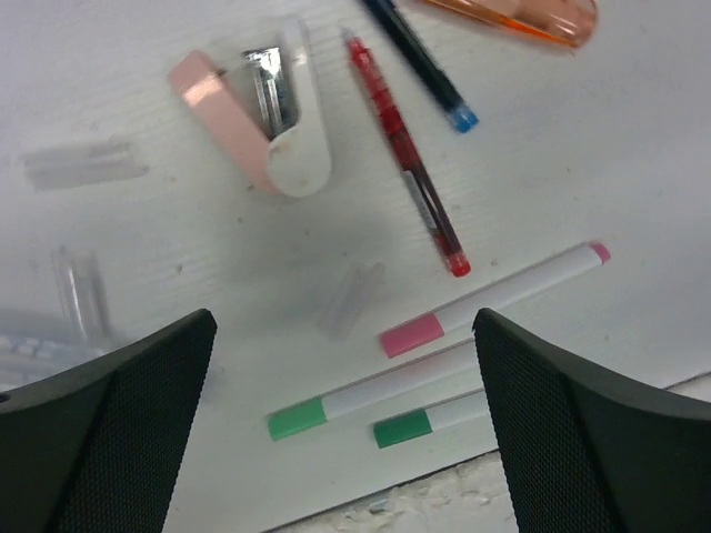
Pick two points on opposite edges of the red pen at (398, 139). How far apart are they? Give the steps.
True size ≈ 12.0 cm
Opposite edges: (348, 30), (462, 276)
Size in the image = √((462 - 348)² + (276 - 30)²) = 271 px
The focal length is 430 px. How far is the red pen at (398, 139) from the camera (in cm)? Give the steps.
Distance = focal length · true size / size in the image = 430 · 12.0 / 271 = 19.0 cm
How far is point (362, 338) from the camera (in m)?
0.220
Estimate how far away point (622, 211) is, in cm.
21.9
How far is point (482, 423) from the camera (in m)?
0.246
